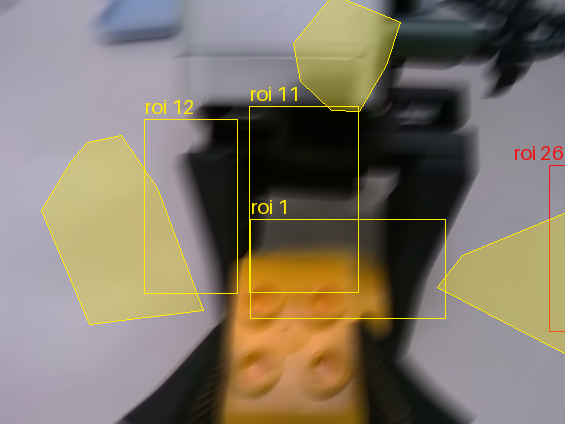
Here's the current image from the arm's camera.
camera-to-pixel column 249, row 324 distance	9 centimeters
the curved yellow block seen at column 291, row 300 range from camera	9 centimeters
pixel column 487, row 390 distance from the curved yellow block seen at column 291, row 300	10 centimeters
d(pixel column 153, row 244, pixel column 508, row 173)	21 centimeters
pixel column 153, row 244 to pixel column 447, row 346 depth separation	5 centimeters
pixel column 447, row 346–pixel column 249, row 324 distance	10 centimeters
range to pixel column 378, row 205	20 centimeters
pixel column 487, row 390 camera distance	13 centimeters
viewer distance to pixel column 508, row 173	21 centimeters
